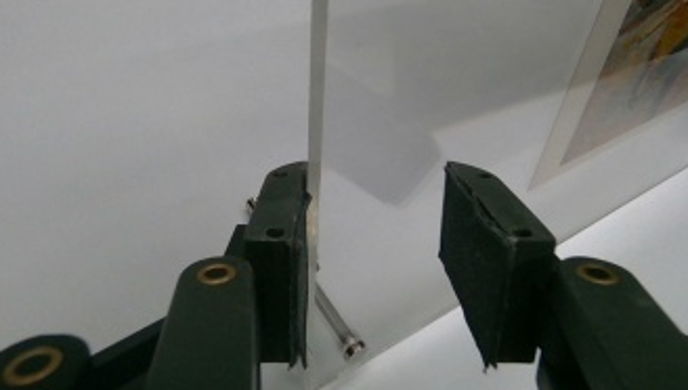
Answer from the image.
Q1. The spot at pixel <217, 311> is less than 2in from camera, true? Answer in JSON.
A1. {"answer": false}

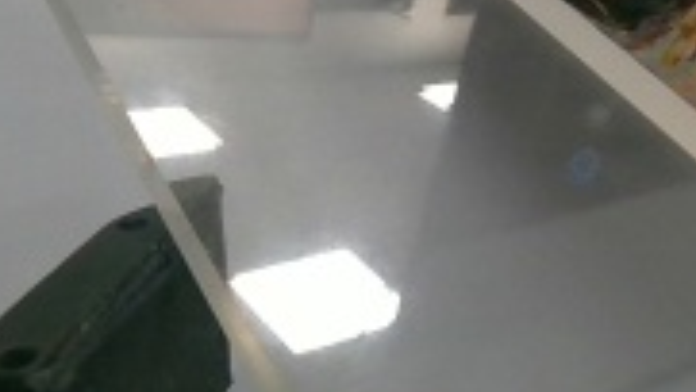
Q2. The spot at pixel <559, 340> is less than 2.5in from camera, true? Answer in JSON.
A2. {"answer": false}

